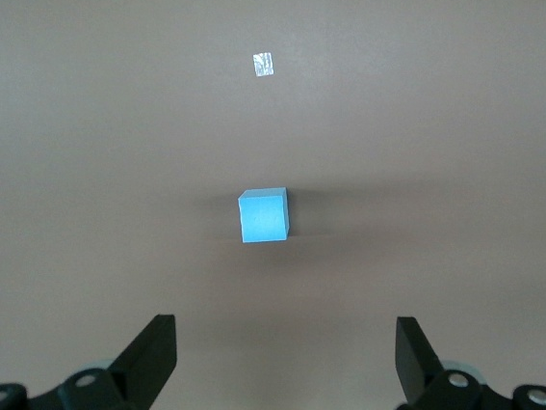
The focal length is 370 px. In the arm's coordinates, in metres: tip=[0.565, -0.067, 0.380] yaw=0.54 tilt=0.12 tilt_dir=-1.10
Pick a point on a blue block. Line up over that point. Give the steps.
Blue block: at (265, 216)
Where the gripper would land: (306, 171)
Offset right in the picture ≈ -0.051 m
Offset up in the picture ≈ -0.046 m
Picture right, in the arm's axes = (cos(yaw), sin(yaw)) = (cos(0.54), sin(0.54)) = (0.858, 0.514)
Picture up, in the arm's axes = (-sin(yaw), cos(yaw)) = (-0.514, 0.858)
Move = offset right · picture right + offset up · picture up = -0.051 · (0.858, 0.514) + (-0.046) · (-0.514, 0.858) = (-0.020, -0.066) m
Target = tip + move = (0.565, -0.067) + (-0.020, -0.066) = (0.545, -0.133) m
Length of the move = √((-0.020)² + (-0.066)²) = 0.069 m
Lined up to begin with (within 0.02 m)? 0.069 ≥ 0.02, so no
